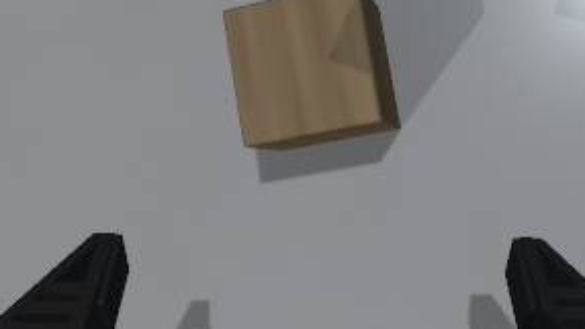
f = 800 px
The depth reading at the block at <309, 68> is 189 mm.
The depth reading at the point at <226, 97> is 231 mm.
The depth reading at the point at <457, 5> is 213 mm.
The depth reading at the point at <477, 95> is 212 mm.
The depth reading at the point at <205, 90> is 232 mm.
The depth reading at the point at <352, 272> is 220 mm.
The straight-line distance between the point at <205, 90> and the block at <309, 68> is 52 mm.
